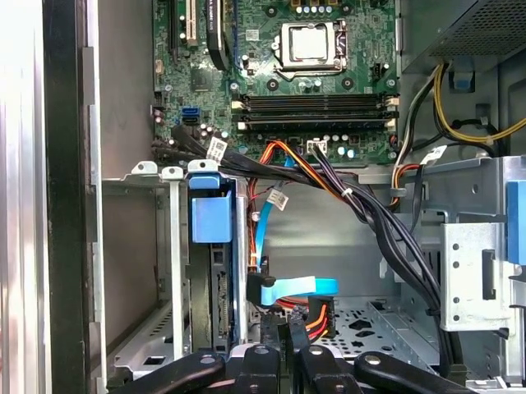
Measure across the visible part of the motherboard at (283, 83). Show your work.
True size ≈ 24.4 cm
Edge pixels: (154, 83), (397, 83)
Size in the image = 397 - 154 = 243 px
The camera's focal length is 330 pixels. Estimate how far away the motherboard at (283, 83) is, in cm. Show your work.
Distance from the camera = focal length * true size / size in the image = 330 * 24.4 / 243 = 33.1 cm
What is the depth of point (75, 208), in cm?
17.3
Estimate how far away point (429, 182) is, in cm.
26.1
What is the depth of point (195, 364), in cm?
10.2
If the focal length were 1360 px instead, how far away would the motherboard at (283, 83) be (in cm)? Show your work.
Distance from the camera = focal length * true size / size in the image = 1360 * 24.4 / 243 = 136.6 cm
